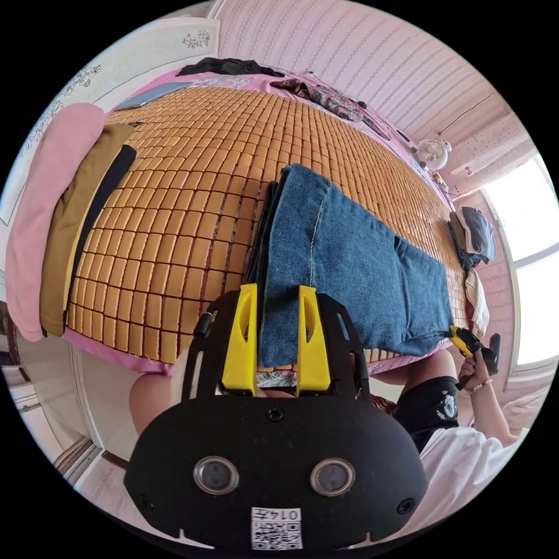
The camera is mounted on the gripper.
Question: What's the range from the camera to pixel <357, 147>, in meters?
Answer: 0.381 m

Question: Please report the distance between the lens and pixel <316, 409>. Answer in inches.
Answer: 1.8 in

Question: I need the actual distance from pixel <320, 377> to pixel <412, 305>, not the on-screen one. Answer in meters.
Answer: 0.314 m

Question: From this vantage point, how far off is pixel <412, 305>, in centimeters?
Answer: 26.1 cm

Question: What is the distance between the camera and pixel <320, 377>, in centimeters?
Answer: 6.3 cm

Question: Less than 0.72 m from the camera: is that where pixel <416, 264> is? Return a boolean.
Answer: True

